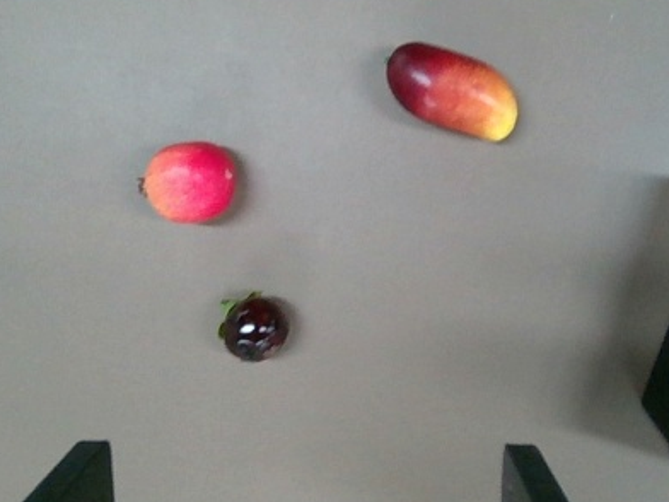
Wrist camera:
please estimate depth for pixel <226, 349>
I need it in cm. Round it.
66 centimeters
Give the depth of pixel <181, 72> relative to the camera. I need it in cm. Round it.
62 centimeters
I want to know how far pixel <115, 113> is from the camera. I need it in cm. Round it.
64 centimeters
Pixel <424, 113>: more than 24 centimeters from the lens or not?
Yes
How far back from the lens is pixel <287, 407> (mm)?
658 millimeters
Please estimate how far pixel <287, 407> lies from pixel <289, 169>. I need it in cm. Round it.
23 centimeters
